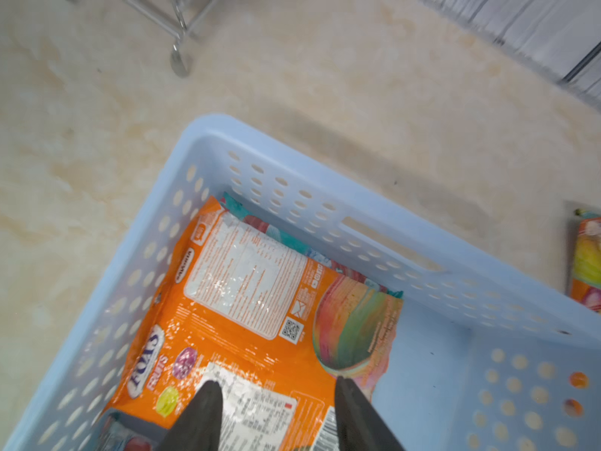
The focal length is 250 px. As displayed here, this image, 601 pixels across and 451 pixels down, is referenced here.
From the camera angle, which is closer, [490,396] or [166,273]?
[166,273]

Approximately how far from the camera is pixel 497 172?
0.24 m

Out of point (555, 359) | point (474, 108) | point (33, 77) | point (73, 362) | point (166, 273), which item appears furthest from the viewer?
point (474, 108)

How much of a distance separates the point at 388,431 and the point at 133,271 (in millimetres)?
111

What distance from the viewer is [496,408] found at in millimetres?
183

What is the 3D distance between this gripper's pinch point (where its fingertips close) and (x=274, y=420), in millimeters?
75

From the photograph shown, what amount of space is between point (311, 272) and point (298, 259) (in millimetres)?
11

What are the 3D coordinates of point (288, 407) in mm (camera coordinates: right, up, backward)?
(-8, -103, -148)

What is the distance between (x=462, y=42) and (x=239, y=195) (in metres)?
0.26

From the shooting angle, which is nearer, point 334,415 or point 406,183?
point 334,415

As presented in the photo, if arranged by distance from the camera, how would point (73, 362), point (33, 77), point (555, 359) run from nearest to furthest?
point (73, 362)
point (555, 359)
point (33, 77)

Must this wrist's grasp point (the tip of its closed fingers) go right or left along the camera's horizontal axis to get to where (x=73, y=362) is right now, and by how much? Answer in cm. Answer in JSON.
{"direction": "left", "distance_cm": 8.4}

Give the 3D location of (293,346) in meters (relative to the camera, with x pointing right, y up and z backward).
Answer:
(-0.005, -0.070, -0.152)

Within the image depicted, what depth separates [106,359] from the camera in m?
0.11

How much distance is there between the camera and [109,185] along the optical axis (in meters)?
0.18

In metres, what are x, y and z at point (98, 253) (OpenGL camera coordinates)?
(-0.152, -0.020, -0.175)

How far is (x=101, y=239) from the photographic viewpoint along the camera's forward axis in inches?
6.98

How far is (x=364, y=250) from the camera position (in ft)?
0.55

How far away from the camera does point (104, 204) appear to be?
0.18 m

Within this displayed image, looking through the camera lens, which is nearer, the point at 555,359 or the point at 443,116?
the point at 555,359

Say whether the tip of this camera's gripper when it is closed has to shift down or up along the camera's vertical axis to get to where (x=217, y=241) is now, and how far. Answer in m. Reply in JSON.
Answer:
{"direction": "up", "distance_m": 0.046}

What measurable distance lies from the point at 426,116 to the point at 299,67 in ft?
0.39

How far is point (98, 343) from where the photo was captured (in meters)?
0.10

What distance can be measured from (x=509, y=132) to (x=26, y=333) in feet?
1.38

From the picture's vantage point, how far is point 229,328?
146 mm

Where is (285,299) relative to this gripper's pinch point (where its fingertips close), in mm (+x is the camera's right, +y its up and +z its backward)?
(-3, 13, -63)

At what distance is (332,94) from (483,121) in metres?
0.14
